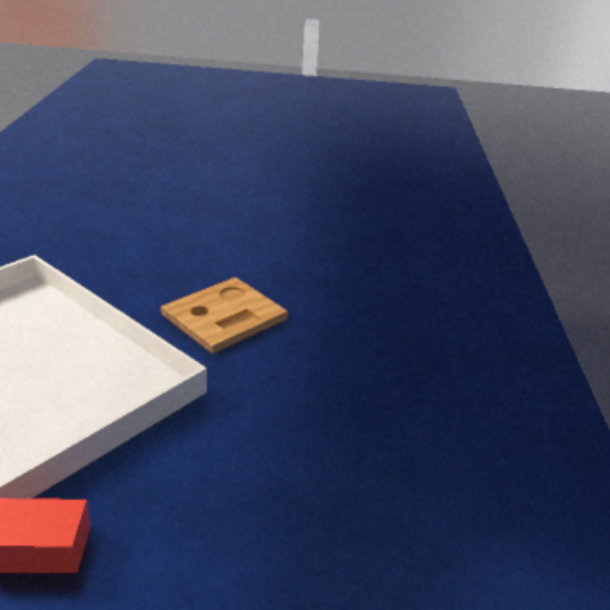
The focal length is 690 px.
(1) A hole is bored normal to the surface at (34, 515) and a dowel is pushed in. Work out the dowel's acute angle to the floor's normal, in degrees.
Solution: 0
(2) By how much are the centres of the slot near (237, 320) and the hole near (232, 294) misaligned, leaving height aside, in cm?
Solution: 5.3
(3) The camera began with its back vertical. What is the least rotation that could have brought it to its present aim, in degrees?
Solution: 33
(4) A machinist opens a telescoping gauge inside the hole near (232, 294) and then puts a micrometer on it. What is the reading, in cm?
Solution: 3.0
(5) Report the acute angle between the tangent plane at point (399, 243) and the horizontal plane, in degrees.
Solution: 0
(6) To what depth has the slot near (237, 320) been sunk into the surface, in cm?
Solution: 0.7
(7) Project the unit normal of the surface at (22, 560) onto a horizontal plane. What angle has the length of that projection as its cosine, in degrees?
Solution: 0
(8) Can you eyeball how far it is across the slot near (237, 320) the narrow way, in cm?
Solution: 2.4
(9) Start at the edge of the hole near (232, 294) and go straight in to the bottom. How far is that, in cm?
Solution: 0.3
